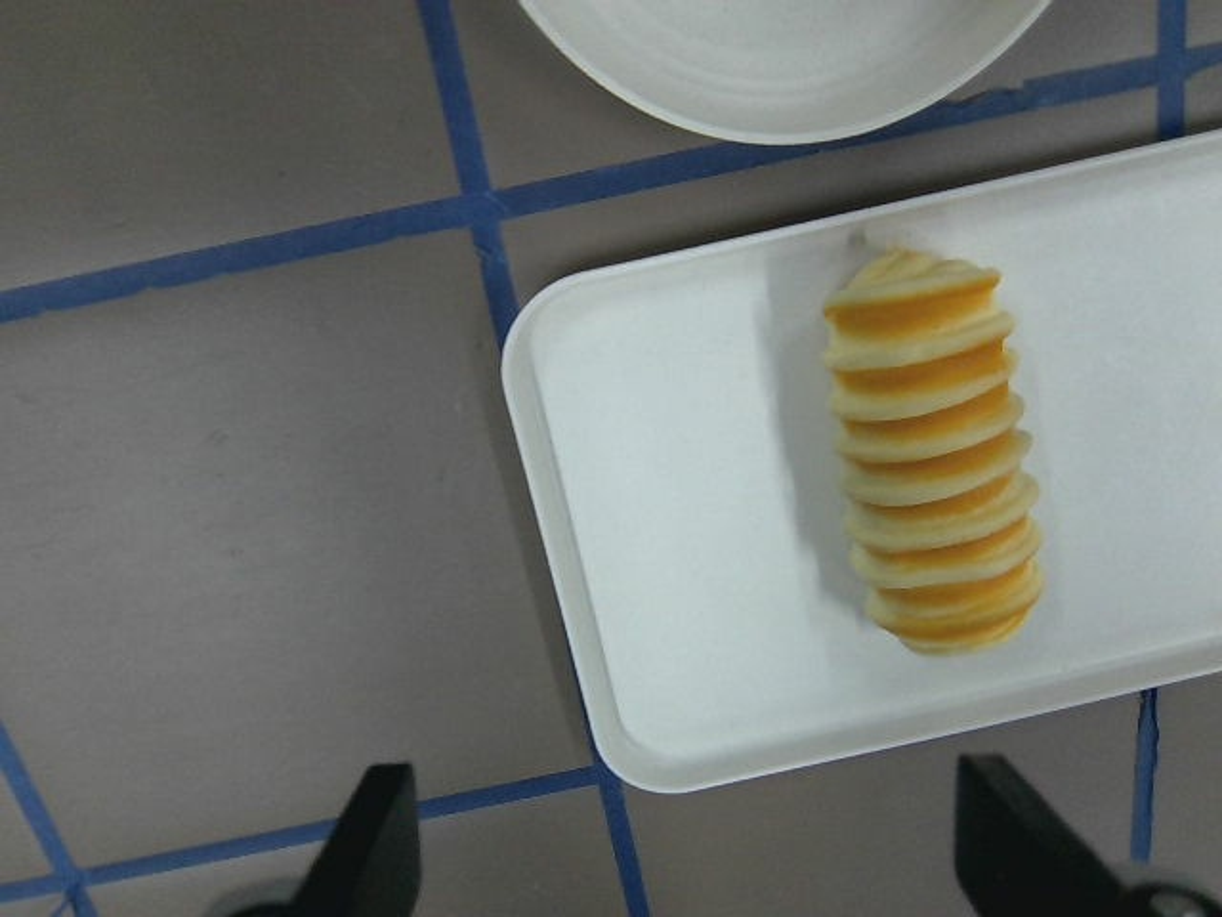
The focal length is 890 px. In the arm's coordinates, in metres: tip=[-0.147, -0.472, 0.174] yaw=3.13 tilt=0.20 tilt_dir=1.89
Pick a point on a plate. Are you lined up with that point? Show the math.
Plate: at (669, 377)
Where the gripper would land: (615, 473)
Error right in the picture ≈ 0.020 m
Error up in the picture ≈ 0.036 m
Picture right, in the arm's axes = (cos(yaw), sin(yaw)) = (cos(3.13), sin(3.13)) = (-1.000, 0.012)
Picture up, in the arm's axes = (-sin(yaw), cos(yaw)) = (-0.012, -1.000)
Move = error right × picture right + error up × picture up = 0.020 × (-1.000, 0.012) + 0.036 × (-0.012, -1.000) = (-0.020, -0.036) m
Goal = tip + move = (-0.147, -0.472) + (-0.020, -0.036) = (-0.167, -0.508) m
Length of the move = √((-0.020)² + (-0.036)²) = 0.041 m
Lined up (within 0.02 m)? 0.041 ≥ 0.02, so no
